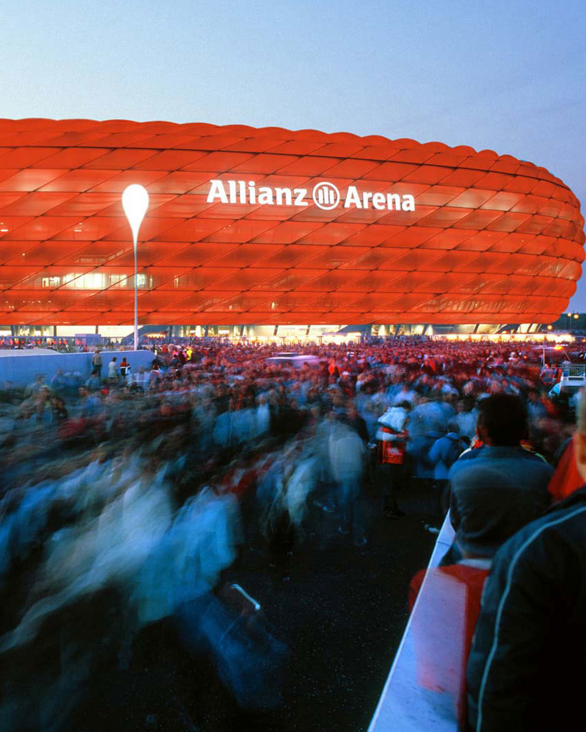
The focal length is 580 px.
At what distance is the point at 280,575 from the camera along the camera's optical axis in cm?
527

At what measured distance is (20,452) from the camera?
757 centimetres

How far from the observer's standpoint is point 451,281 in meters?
53.2

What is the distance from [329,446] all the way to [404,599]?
237 cm

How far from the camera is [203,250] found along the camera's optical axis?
1866 inches

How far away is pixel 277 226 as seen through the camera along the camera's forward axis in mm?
47648

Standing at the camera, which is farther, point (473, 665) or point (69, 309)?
point (69, 309)

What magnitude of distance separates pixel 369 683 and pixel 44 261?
1903 inches

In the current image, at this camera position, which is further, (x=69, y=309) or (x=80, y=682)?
(x=69, y=309)

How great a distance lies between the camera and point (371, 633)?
4.19 m

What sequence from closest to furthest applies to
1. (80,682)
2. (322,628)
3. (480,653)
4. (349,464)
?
(480,653) → (80,682) → (322,628) → (349,464)

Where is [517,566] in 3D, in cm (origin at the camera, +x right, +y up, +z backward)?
(50, -45, -128)

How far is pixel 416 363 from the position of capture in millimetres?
19400

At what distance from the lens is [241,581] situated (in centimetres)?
512

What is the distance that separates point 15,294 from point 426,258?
34.8 meters

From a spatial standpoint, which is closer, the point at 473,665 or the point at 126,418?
the point at 473,665

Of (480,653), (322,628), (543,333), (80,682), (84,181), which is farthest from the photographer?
(543,333)

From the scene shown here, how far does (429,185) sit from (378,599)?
167 ft

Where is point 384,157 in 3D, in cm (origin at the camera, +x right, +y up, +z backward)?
(789, 1805, -5035)

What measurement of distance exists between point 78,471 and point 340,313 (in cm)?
4686

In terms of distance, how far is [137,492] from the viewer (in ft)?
15.2

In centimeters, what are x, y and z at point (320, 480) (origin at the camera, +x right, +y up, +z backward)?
(36, -153, -769)

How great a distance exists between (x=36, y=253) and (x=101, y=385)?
34189 mm
